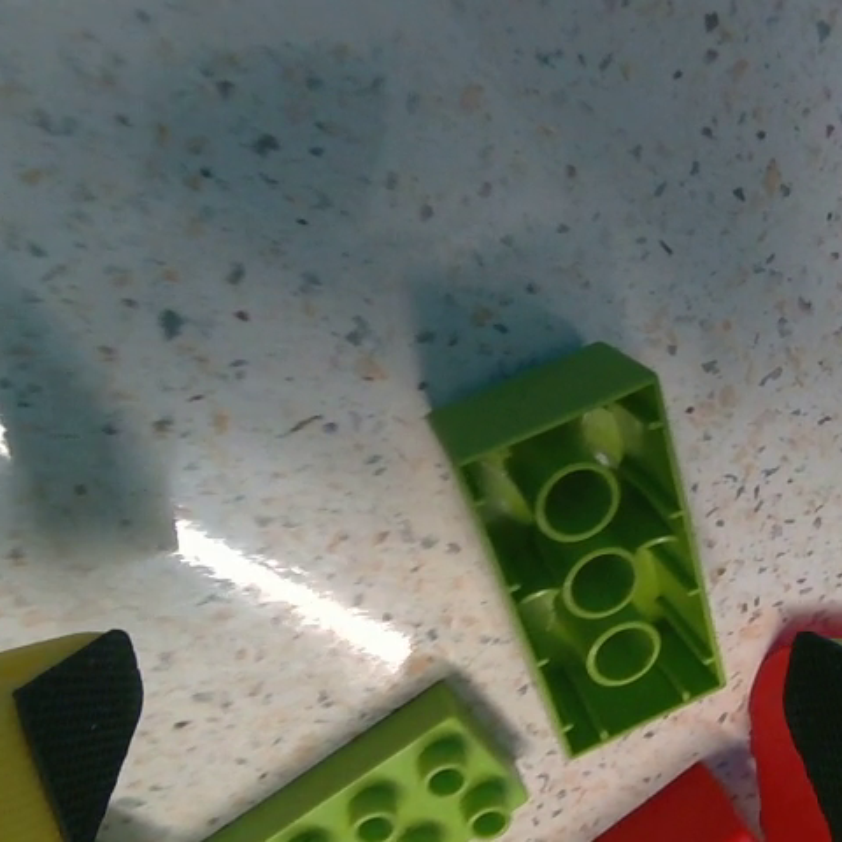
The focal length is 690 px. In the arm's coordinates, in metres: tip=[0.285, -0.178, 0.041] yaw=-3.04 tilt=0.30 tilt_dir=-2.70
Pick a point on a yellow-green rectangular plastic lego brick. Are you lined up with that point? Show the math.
Yellow-green rectangular plastic lego brick: at (586, 548)
Spot straight below the gripper: (413, 548)
Gap right in the picture ≈ 0.024 m
Gap up in the picture ≈ 0.009 m
Picture right, in the arm's axes = (cos(yaw), sin(yaw)) = (cos(-3.04), sin(-3.04)) = (-0.995, -0.101)
Picture up, in the arm's axes = (-sin(yaw), cos(yaw)) = (0.101, -0.995)
Move = gap right × picture right + gap up × picture up = 0.024 × (-0.995, -0.101) + 0.009 × (0.101, -0.995) = (-0.023, -0.011) m
Goal = tip + move = (0.285, -0.178) + (-0.023, -0.011) = (0.262, -0.189) m
Distance to move = √((-0.023)² + (-0.011)²) = 0.025 m
Lined up (within 0.02 m)? 0.025 ≥ 0.02, so no
